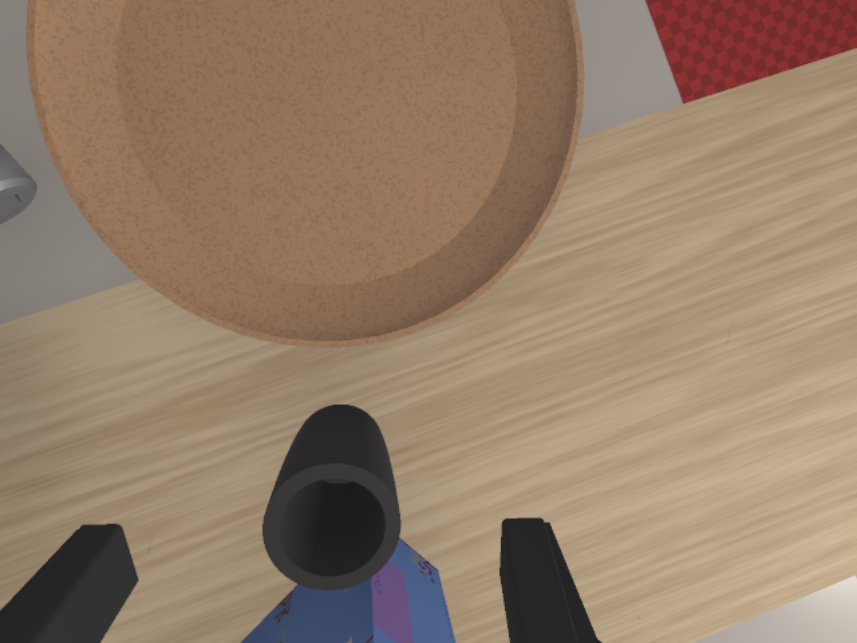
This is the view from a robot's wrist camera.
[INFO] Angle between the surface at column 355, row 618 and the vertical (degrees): 0
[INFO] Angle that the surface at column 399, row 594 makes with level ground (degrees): 90
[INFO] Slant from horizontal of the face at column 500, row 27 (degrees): 1
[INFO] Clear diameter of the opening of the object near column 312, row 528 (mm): 26
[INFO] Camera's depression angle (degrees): 78
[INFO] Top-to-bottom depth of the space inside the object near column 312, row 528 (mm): 48
